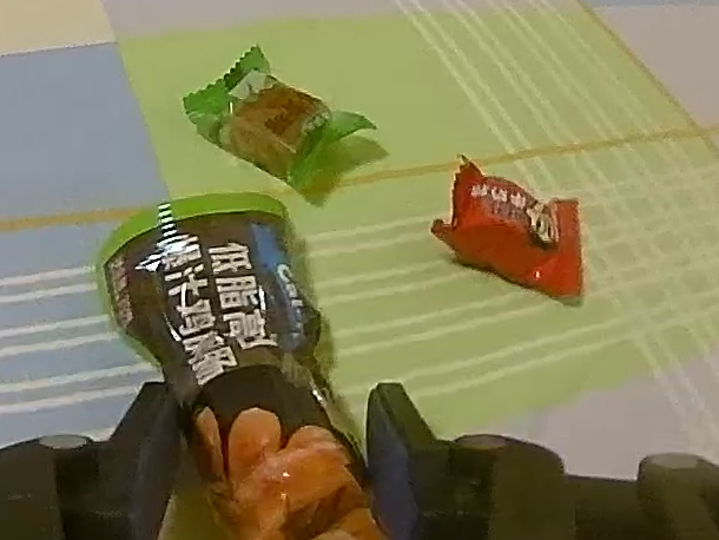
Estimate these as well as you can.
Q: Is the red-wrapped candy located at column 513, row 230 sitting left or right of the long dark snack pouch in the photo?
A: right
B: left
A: A
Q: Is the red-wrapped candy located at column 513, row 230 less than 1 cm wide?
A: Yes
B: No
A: B
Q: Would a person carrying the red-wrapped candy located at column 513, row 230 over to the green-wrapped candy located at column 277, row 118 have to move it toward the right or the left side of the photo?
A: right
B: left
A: B
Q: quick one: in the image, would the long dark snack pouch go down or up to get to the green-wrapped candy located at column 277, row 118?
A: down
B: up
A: B
